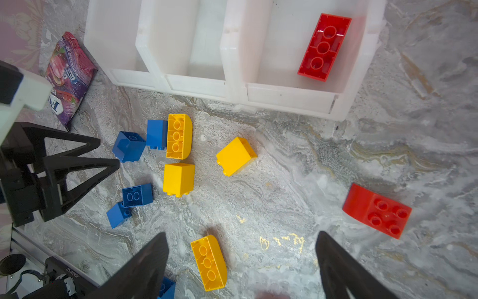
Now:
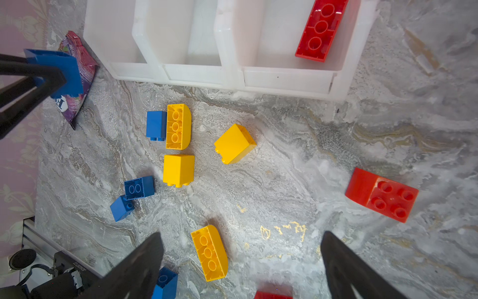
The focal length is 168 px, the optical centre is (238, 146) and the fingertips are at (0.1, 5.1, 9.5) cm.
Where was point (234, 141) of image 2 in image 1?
[236, 154]
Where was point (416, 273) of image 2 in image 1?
[407, 285]
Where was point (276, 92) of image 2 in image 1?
[279, 108]
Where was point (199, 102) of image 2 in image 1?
[200, 111]
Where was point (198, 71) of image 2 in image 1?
[202, 84]
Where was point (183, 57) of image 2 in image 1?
[185, 66]
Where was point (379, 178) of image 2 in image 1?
[375, 194]
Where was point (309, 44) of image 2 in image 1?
[311, 64]
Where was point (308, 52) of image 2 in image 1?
[310, 71]
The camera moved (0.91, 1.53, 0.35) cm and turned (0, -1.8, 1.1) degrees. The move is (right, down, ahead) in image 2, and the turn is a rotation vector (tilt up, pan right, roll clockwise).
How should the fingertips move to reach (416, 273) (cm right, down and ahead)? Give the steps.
Same point in image 1: (407, 285)
Lens distortion: small
With the camera's turn undone = (407, 285) rotated by (0, 1.8, -1.1) degrees = (421, 286)
Shift in y = 286 − 273 = 13 px
Pixels from centre = 286 − 146 = 140 px
Depth = (focal length × move down − pixels from centre × move ahead) / shift = (168 × 1.53 − 140 × 0.35) / 13 = (257.04 − 49) / 13 = 208.04 / 13 = 16.0 cm
Right of the camera ≈ 16.9 cm
Down from the camera ≈ 11.3 cm
Offset = (right, down, depth) − fingertips = (16.9, 11.3, 16.0) − (0.1, 5.1, 9.5) = (16.8, 6.2, 6.5) cm
Between the fingers? no
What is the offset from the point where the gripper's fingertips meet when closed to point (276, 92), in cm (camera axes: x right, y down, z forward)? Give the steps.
Same point in image 1: (279, 108)
Lens distortion: small
With the camera's turn undone = (279, 108) rotated by (0, 1.8, -1.1) degrees = (284, 107)
Shift in y = 107 − 92 = 15 px
Pixels from centre = 107 − 146 = -39 px
Depth = (focal length × move down − pixels from centre × move ahead) / shift = (168 × 1.53 − (-39) × 0.35) / 15 = (257.04 − (-13.65)) / 15 = 270.69 / 15 = 18.0 cm
Right of the camera ≈ 4.1 cm
Down from the camera ≈ -5.5 cm
Offset = (right, down, depth) − fingertips = (4.1, -5.5, 18.0) − (0.1, 5.1, 9.5) = (4.0, -10.6, 8.5) cm
Between the fingers? no
